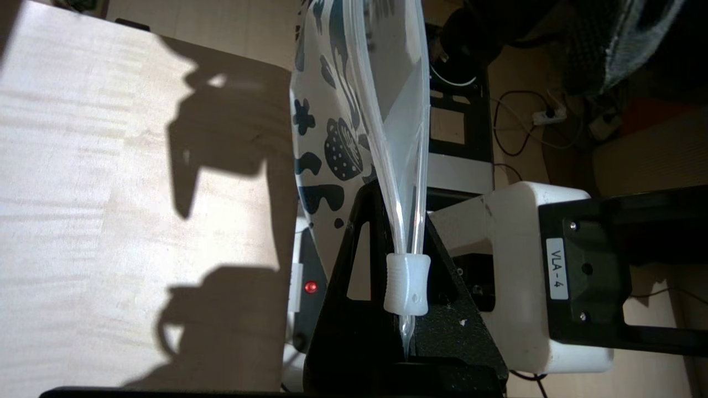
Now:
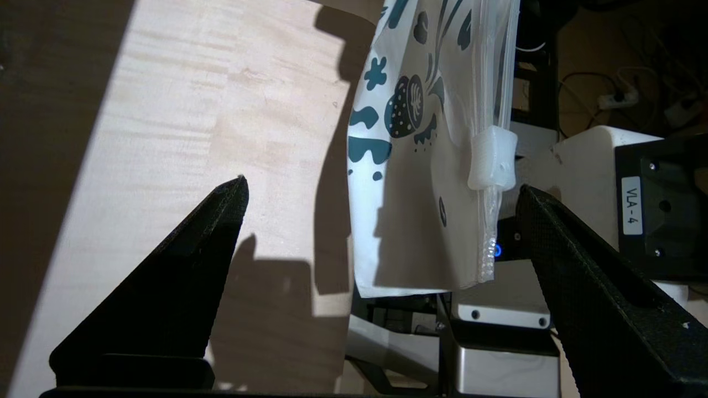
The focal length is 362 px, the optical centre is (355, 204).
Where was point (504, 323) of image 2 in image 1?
hidden
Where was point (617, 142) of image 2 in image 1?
[540, 200]
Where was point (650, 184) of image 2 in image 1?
[572, 246]
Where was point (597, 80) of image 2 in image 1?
[530, 98]
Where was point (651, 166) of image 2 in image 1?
[572, 225]
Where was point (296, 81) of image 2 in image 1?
[207, 141]
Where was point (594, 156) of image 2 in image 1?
[520, 213]
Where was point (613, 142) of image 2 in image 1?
[536, 201]
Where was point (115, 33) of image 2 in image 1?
out of view
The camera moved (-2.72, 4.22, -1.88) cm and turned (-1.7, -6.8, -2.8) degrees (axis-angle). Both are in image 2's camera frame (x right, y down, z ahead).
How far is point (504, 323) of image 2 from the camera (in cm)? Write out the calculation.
Match in image 1: hidden, so can't triangulate
Depth by eye ≈ 44.9 cm
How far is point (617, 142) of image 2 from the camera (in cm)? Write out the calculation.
Match in image 1: (540, 200)
Lens distortion: small
Corrected for the turn = (540, 200) rotated by (1.7, 6.8, 2.8) degrees = (598, 199)
Disparity in y = 199 − 142 = 57 px
Pixels from centre = 199 − 204 = -5 px
Depth = (focal length × move down − pixels from centre × move ahead) ÷ disparity = (362 × 4.22 − (-5) × (-1.88)) ÷ 57 = (1527.64 − 9.4) ÷ 57 = 1518.24 ÷ 57 = 26.6 cm
